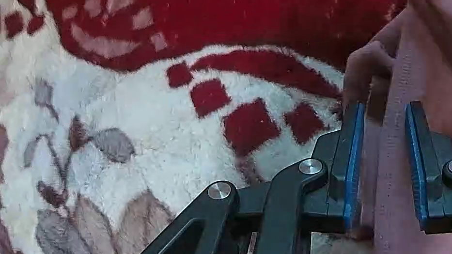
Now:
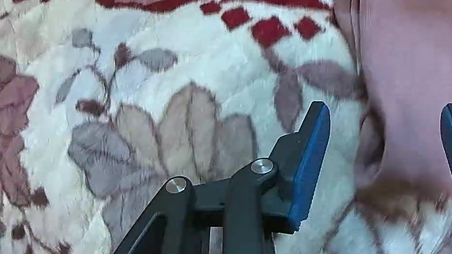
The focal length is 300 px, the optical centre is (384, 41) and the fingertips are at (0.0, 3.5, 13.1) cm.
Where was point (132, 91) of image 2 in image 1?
[89, 181]
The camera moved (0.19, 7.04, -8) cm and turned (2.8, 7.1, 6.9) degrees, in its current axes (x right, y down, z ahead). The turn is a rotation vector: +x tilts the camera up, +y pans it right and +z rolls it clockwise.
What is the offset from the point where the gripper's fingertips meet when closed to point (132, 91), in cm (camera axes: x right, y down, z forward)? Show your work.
In image 1: (89, 181)
Lens distortion: too large to triangulate
Depth ≈ 14.2 cm
Right of the camera ≈ -16.4 cm
Down from the camera ≈ 3.3 cm
Offset = (right, down, depth) − fingertips = (-16.4, 3.3, 14.2) − (0.0, 3.5, 13.1) = (-16.4, -0.2, 1.1) cm
Between the fingers? no
